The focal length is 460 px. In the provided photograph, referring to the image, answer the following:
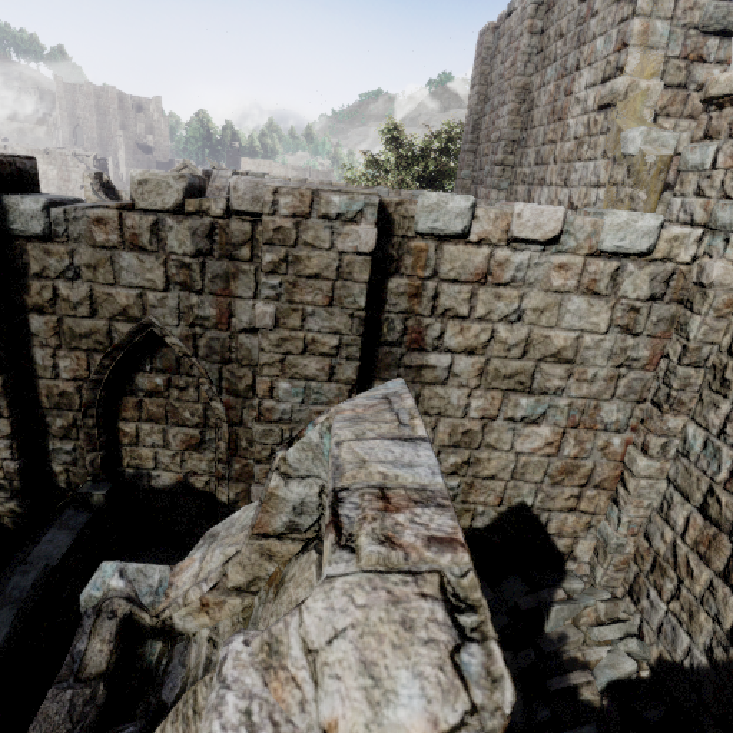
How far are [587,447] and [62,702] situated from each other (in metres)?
6.66

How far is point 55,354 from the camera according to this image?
19.6 feet

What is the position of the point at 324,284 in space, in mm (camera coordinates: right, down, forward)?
(-512, -988, 5398)

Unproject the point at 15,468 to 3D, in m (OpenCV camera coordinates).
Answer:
(-4.96, 1.44, 6.21)

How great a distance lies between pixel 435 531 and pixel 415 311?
16.8 ft

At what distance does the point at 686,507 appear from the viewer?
6.21 meters

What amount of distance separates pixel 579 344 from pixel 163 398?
5.83 meters

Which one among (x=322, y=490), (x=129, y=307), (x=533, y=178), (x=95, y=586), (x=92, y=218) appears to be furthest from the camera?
(x=533, y=178)

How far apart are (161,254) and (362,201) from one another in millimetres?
2607

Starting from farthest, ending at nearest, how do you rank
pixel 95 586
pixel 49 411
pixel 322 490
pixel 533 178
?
pixel 533 178
pixel 49 411
pixel 95 586
pixel 322 490

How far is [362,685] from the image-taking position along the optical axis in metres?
0.73

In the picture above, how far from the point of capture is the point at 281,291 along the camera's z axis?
542 centimetres

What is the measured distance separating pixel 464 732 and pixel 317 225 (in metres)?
5.01

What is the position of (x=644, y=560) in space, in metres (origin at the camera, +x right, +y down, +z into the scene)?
(3.95, 2.75, 6.89)

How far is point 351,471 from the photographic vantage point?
1.14m

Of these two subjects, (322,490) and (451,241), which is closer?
(322,490)

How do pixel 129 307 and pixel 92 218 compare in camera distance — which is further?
pixel 129 307

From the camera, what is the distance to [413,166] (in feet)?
86.8

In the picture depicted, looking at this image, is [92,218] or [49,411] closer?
[92,218]

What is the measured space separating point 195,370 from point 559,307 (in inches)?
192

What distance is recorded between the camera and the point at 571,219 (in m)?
5.58

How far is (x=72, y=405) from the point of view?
6288 millimetres

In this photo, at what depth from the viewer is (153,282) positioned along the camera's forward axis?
5.67 m
